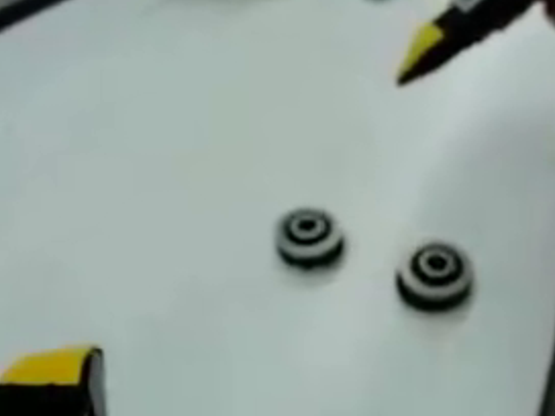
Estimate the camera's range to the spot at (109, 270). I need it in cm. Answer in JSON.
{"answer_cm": 28.5}
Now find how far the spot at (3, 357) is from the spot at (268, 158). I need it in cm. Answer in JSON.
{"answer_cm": 25.9}
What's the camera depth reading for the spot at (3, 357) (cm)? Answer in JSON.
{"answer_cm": 23.4}
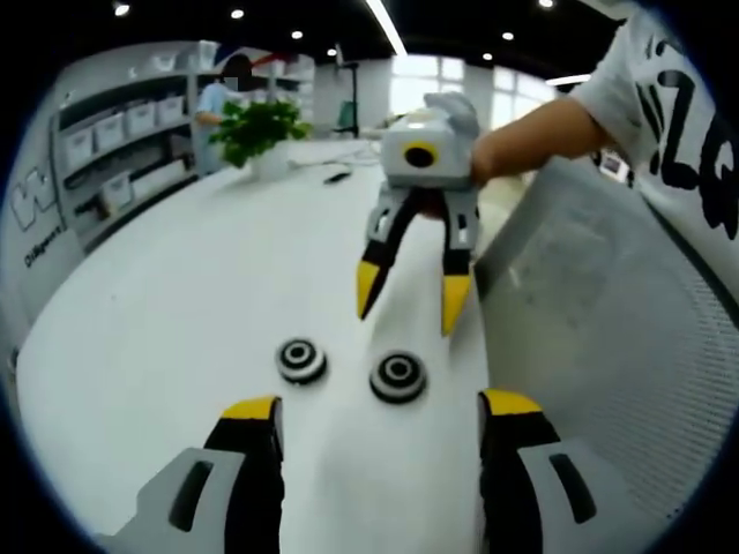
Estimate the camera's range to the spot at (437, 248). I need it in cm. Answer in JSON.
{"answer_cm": 35.3}
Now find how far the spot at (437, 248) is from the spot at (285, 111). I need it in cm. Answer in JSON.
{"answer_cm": 67.0}
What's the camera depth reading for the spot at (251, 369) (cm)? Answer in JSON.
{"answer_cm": 19.1}
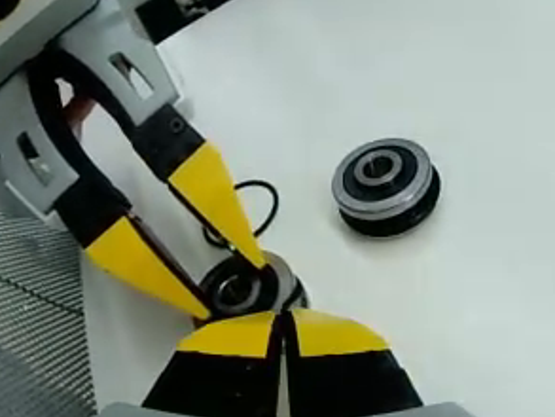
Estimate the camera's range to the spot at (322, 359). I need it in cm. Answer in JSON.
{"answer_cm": 8.7}
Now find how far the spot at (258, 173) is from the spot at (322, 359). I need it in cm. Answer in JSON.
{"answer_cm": 14.8}
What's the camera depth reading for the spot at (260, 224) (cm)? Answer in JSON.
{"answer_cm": 19.5}
